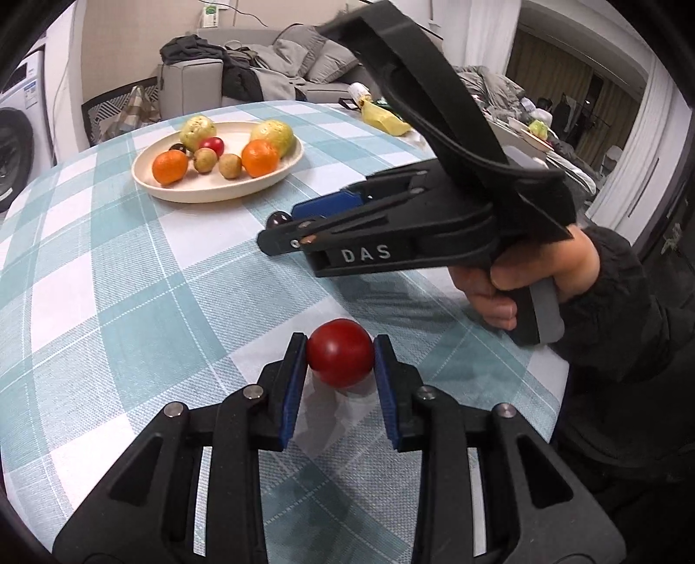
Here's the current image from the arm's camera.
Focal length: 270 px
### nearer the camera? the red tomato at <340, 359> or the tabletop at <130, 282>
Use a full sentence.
Of the tabletop at <130, 282> and the red tomato at <340, 359>, the one nearer the lens is the red tomato.

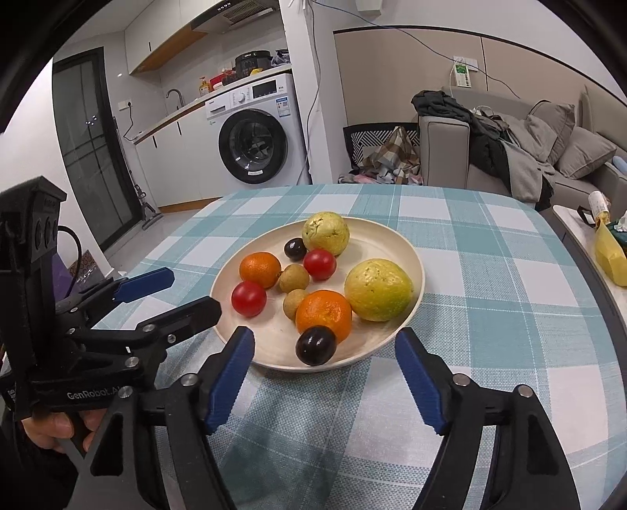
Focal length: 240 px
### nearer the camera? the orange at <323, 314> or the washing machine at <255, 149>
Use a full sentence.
Of the washing machine at <255, 149> and the orange at <323, 314>, the one nearer the lens is the orange.

